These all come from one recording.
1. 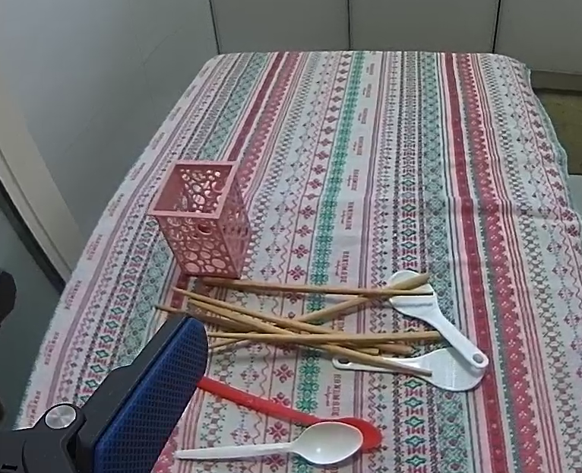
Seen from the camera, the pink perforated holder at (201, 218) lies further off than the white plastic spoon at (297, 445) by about 61 millimetres.
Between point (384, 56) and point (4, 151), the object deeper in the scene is point (384, 56).
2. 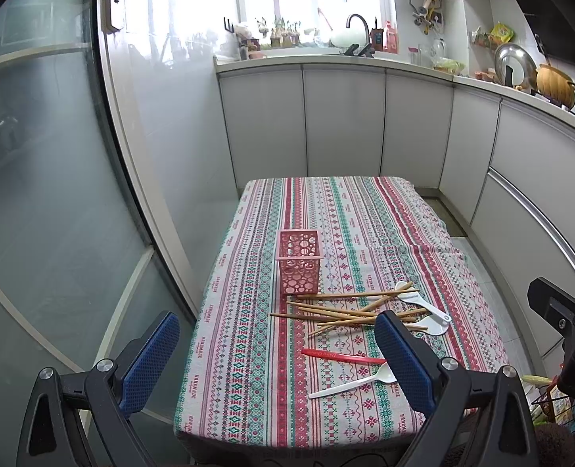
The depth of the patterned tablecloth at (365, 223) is 627 millimetres.
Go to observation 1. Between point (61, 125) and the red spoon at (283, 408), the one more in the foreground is the red spoon at (283, 408).
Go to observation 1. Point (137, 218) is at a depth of 583 millimetres.
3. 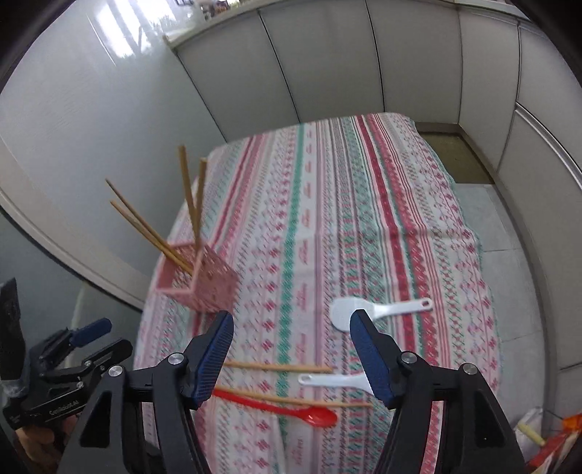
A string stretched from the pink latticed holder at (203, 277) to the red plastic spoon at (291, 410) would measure 202 millimetres.
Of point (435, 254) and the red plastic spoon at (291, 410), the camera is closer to the red plastic spoon at (291, 410).
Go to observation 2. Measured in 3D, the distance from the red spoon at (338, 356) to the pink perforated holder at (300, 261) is 167 millimetres.
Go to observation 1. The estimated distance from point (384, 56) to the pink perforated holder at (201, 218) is 536 millimetres.
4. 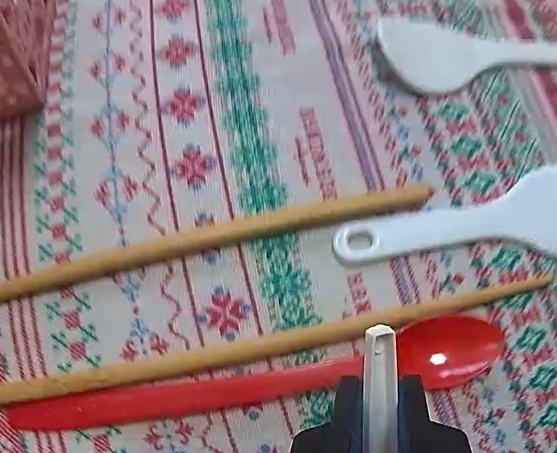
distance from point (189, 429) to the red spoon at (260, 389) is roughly 29 millimetres
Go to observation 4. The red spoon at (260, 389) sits 153 millimetres from the camera.
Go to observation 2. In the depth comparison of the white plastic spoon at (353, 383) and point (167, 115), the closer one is the white plastic spoon at (353, 383).
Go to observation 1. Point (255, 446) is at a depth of 368 millimetres.
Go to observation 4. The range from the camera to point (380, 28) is 199 millimetres.
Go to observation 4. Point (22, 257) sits 162 millimetres from the camera.
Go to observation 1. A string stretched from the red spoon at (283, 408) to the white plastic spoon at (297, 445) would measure 37 millimetres.
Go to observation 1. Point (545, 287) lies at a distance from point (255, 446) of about 322 millimetres.
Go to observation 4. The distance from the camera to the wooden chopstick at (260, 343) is 158 millimetres.
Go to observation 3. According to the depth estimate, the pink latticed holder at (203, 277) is 267 millimetres from the camera.
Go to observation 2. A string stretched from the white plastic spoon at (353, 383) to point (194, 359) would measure 256 millimetres.
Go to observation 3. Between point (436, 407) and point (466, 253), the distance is 215 millimetres.
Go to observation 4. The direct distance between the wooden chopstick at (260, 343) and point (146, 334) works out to 41 millimetres.
